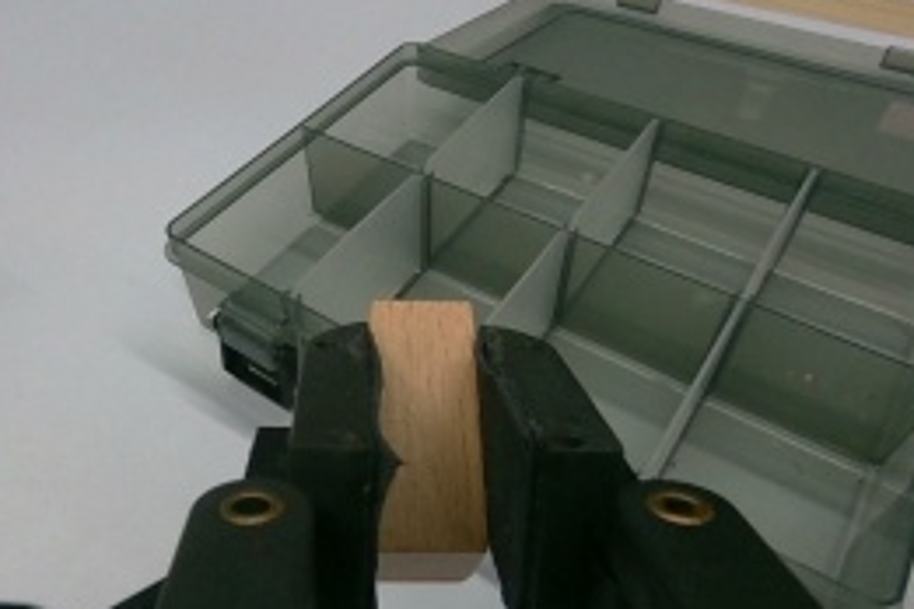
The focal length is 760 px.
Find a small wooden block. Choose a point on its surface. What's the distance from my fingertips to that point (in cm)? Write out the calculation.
Where the fingertips would meet: at (419, 386), depth ≈ 11.2 cm
Small wooden block: at (428, 432), depth ≈ 9.3 cm
Forward = object depth - fingertip depth = 9.3 - 11.2 = -1.9 cm
Right of the fingertips ≈ 0.0 cm
Down from the fingertips ≈ 0.4 cm
Total distance = √(forward² + right² + down²) = √((-1.9)² + 0.0² + 0.4²) = 1.9 cm
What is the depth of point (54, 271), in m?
0.274
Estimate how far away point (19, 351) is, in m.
0.249
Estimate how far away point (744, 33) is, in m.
0.332
